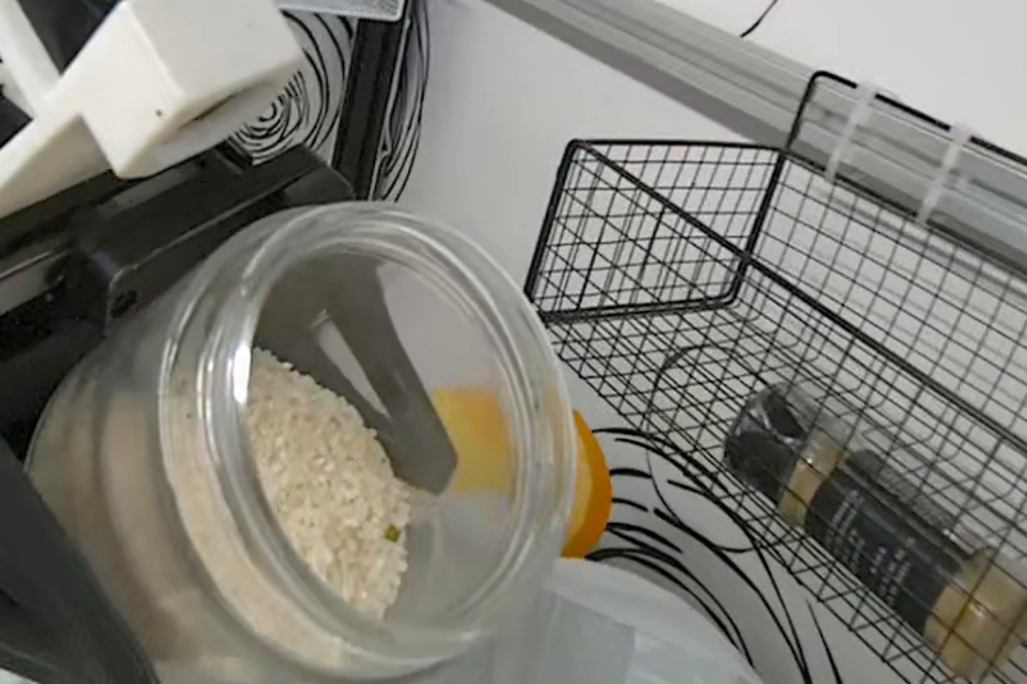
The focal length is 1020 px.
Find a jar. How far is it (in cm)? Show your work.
Pixel: (128, 422)
Edge pixels: (116, 605), (535, 315)
Span in the image = √((535 - 116)² + (605 - 315)²) = 510 px
Actual span ≈ 9.6 cm
Distance = focal length · actual span / span in the image = 1020 · 9.6 / 510 = 19.2 cm
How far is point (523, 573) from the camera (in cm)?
20.3
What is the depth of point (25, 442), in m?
0.233
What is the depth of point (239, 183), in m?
0.249
